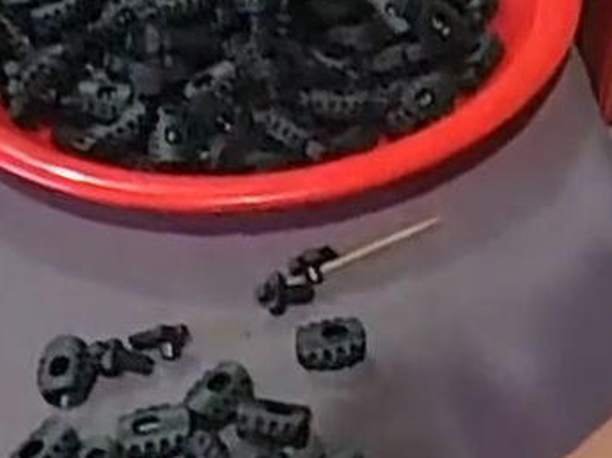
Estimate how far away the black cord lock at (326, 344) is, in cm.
37.2
